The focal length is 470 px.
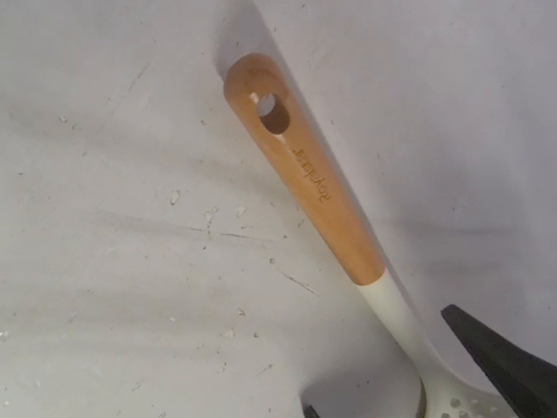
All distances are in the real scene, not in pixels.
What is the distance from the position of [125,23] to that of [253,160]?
0.252ft

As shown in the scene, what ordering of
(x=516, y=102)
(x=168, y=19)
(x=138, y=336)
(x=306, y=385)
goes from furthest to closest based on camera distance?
(x=516, y=102), (x=306, y=385), (x=138, y=336), (x=168, y=19)

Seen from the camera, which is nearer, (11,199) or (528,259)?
(11,199)

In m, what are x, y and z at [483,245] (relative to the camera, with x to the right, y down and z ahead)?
(0.119, 0.021, 0.330)

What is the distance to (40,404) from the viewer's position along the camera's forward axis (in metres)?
0.168

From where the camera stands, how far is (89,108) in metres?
0.157

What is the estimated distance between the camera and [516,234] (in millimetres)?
350

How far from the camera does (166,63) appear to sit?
0.564 feet

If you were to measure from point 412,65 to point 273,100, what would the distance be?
0.095m

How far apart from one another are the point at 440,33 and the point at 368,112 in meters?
0.056

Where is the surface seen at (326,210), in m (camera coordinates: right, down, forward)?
(0.018, 0.000, 0.214)

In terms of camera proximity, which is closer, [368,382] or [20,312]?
[20,312]

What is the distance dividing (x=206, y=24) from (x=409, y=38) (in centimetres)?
11.3

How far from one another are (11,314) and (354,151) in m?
0.170

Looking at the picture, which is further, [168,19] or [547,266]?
[547,266]

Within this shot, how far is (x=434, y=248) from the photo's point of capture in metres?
0.300

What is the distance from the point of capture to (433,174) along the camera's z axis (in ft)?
0.933

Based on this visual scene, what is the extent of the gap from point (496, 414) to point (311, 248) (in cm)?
17.2

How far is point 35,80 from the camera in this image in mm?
143

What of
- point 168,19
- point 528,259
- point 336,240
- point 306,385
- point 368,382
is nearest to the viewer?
point 168,19

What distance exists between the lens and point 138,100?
16.8cm

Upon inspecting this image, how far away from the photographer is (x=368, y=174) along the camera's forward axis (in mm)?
253

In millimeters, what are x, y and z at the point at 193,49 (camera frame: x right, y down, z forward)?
(-34, -58, 178)
